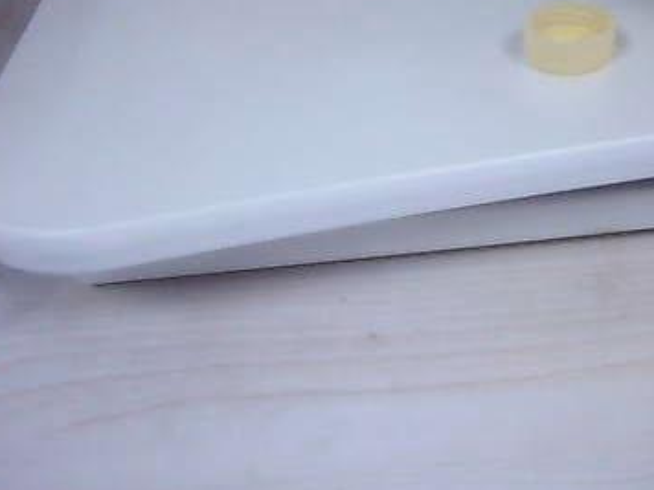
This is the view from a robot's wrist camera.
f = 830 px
Prompt: 8 centimetres wide hole, the yellow bottle cap @ (572, 37) pass or not
Response: Yes

